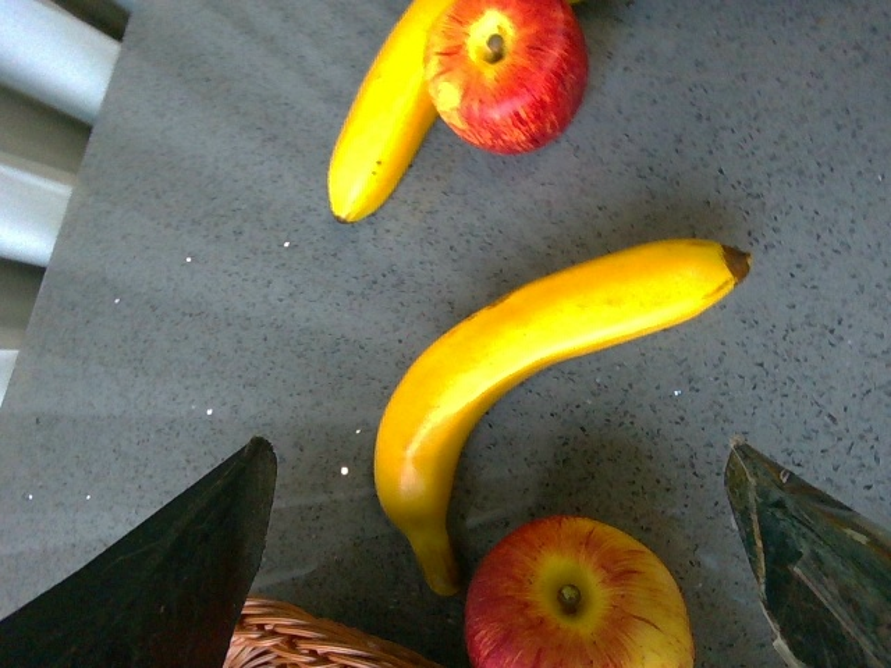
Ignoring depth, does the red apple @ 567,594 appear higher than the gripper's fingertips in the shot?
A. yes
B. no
B
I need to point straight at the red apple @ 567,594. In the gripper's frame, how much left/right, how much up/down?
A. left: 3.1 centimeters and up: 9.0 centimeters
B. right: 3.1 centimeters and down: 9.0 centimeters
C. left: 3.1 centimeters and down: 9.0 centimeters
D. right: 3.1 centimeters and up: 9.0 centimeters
B
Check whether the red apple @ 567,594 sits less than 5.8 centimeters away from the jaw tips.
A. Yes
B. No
B
